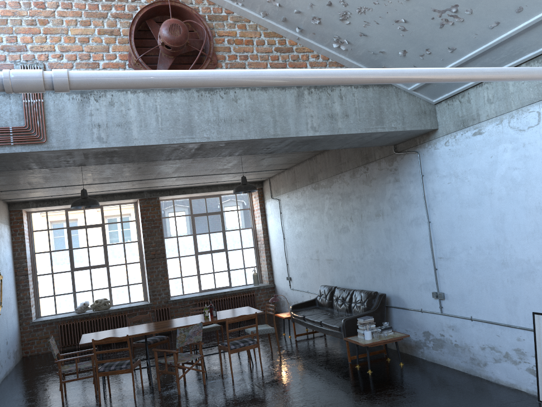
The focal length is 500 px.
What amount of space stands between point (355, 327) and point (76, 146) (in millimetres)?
5219

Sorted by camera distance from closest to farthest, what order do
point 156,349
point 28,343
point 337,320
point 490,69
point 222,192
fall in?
1. point 490,69
2. point 156,349
3. point 337,320
4. point 28,343
5. point 222,192

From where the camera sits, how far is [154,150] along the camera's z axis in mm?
6032

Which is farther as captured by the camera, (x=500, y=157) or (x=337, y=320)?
(x=337, y=320)

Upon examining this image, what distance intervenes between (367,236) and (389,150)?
1796 millimetres

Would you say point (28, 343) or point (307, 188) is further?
point (28, 343)

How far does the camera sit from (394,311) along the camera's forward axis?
8.49 metres

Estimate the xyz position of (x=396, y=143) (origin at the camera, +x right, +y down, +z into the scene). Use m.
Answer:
(1.98, -0.95, 7.79)

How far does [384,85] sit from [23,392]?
8.08 meters

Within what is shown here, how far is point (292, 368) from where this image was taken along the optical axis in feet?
27.0

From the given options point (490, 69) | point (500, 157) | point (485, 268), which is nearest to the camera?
point (490, 69)

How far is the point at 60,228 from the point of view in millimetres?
13709

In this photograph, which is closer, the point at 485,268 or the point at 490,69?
the point at 490,69

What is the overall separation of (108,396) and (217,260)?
23.7 feet

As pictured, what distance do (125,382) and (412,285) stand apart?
5.20 m

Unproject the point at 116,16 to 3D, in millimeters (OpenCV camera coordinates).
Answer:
(-1807, -2190, 5821)

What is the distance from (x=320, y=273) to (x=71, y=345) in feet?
21.9

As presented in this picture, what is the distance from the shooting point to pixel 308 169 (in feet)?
37.4

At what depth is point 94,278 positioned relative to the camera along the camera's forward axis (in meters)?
13.9

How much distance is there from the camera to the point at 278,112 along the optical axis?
6.21 m

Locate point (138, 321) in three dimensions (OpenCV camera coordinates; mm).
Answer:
(-3572, 3189, 13380)

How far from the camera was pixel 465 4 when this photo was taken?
16.1 ft

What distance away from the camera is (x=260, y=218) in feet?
48.6
